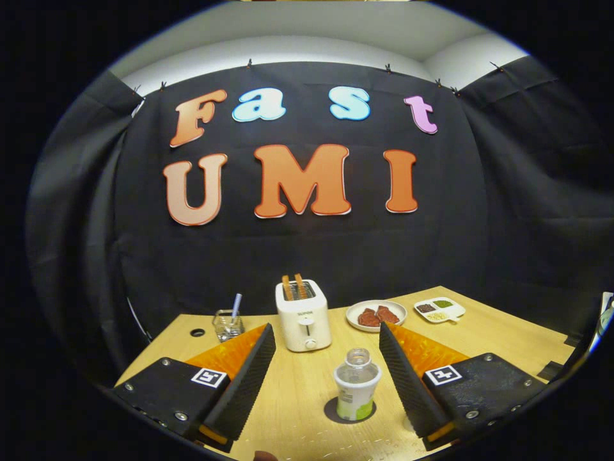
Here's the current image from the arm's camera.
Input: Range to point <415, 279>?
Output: 77.4 centimetres
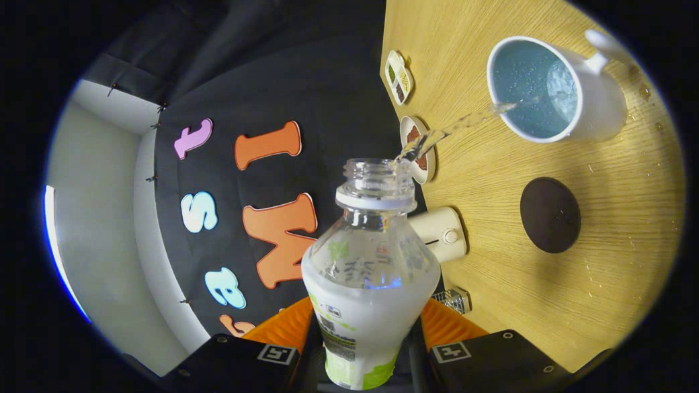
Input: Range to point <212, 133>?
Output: 84.4 centimetres
